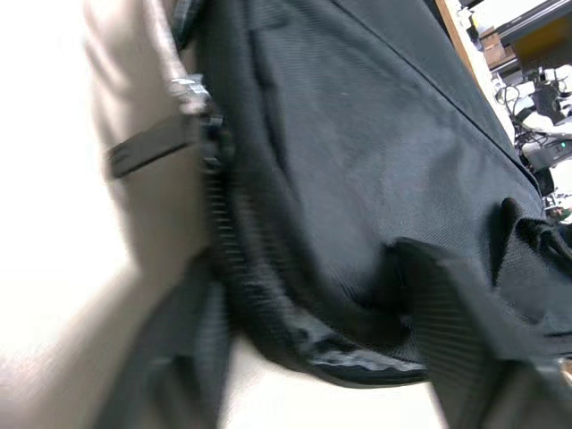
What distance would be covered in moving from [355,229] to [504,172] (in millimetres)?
156

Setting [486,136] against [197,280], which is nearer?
[197,280]

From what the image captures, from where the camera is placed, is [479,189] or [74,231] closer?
[74,231]

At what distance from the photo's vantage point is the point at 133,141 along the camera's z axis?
83 millimetres

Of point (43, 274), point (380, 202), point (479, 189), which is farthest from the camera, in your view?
point (479, 189)

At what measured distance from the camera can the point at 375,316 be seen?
0.082m

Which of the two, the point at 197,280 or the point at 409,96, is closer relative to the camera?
the point at 197,280

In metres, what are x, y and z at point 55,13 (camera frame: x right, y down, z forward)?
(-0.062, -0.053, 0.094)

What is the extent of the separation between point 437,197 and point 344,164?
0.167 feet

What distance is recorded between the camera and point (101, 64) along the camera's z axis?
9.9 centimetres

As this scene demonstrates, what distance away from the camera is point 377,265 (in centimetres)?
9.0

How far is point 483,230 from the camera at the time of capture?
0.506 ft

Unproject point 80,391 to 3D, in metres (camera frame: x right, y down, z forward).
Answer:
(-0.041, 0.036, 0.070)

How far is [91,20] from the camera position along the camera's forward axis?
0.330 feet

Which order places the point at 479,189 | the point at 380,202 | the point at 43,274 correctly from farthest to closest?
1. the point at 479,189
2. the point at 380,202
3. the point at 43,274

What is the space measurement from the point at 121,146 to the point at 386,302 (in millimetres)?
76

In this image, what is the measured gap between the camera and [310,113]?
0.313ft

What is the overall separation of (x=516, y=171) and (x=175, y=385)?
234mm

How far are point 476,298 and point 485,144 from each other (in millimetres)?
148

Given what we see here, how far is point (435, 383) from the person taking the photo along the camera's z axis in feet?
0.236

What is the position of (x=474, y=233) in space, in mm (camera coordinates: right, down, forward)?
(79, 9, 148)

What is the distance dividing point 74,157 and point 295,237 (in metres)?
0.059

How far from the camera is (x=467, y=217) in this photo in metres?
0.147
